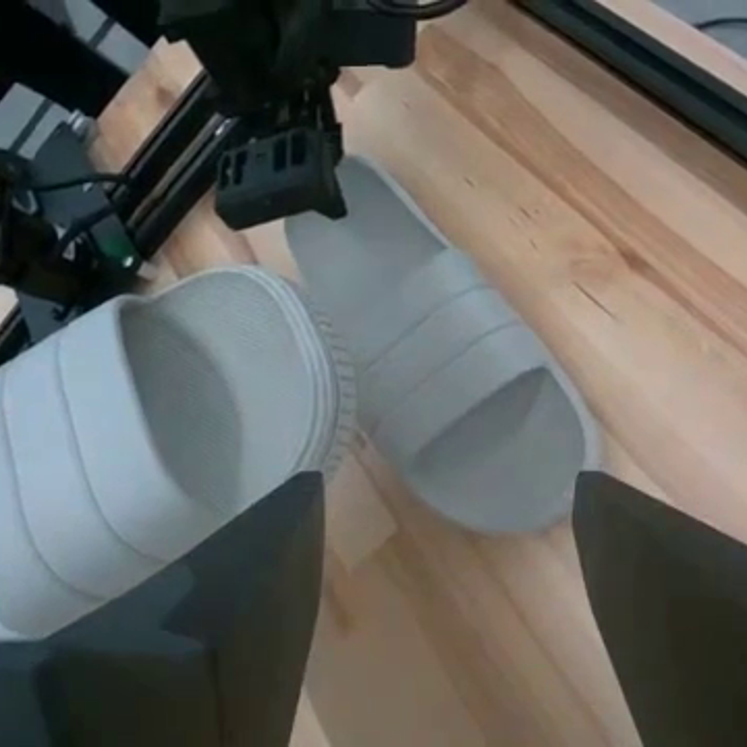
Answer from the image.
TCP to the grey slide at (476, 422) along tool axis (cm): 20
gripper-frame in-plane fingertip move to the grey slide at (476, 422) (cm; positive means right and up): [3, -8]
